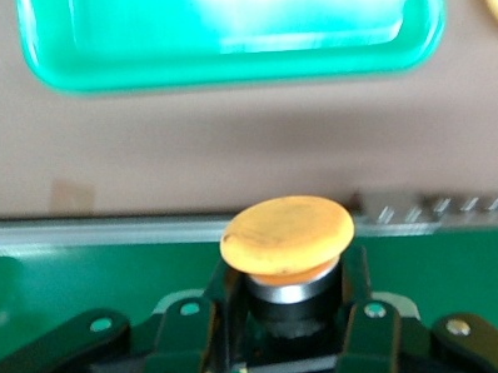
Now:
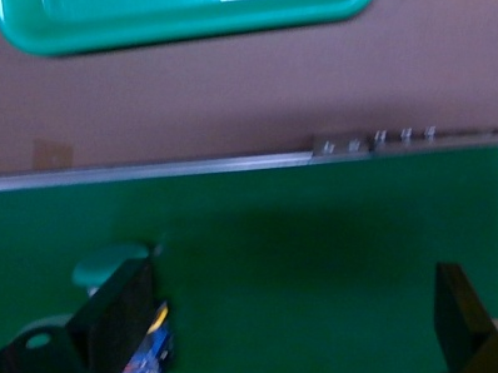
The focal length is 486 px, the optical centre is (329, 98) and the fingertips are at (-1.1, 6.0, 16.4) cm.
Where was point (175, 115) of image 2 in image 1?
[208, 163]
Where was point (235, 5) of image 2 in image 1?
[283, 53]
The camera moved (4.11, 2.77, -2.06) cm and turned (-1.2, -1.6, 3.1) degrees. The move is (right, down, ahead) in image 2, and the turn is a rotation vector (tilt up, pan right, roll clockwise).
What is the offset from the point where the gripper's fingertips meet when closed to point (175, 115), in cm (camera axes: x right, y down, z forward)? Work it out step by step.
Same point in image 1: (208, 163)
Lens distortion: small
Corrected for the turn = (208, 163) rotated by (1.2, 1.6, -3.1) degrees = (226, 158)
Parallax in x = 226 - 175 = 51 px
Pixels from centre = 226 - 329 = -103 px
Depth = (focal length * move right - pixels from centre * move ahead) / parallax = (486 * 4.11 - (-103) * (-2.06)) / 51 = (1997.46 - 212.18) / 51 = 1785.28 / 51 = 35.0 cm
Right of the camera = (x - centre x) * depth / focal length = (175 - 329) * 35.0 / 486 = -11.1 cm
Down from the camera = (y - centre y) * depth / focal length = (115 - 98) * 35.0 / 486 = 1.2 cm
Offset = (right, down, depth) - fingertips = (-11.1, 1.2, 35.0) - (-1.1, 6.0, 16.4) = (-10.0, -4.8, 18.6) cm
Would closing now pinch that exact spot? no
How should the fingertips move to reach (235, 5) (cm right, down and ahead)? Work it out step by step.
Same point in image 1: (283, 53)
Lens distortion: small
Corrected for the turn = (283, 53) rotated by (1.2, 1.6, -3.1) degrees = (294, 45)
Parallax in x = 294 - 235 = 59 px
Pixels from centre = 294 - 329 = -35 px
Depth = (focal length * move right - pixels from centre * move ahead) / parallax = (486 * 4.11 - (-35) * (-2.06)) / 59 = (1997.46 - 72.1) / 59 = 1925.36 / 59 = 32.6 cm
Right of the camera = (x - centre x) * depth / focal length = (235 - 329) * 32.6 / 486 = -6.3 cm
Down from the camera = (y - centre y) * depth / focal length = (5 - 98) * 32.6 / 486 = -6.2 cm
Offset = (right, down, depth) - fingertips = (-6.3, -6.2, 32.6) - (-1.1, 6.0, 16.4) = (-5.2, -12.2, 16.2) cm
Would closing now pinch that exact spot? no
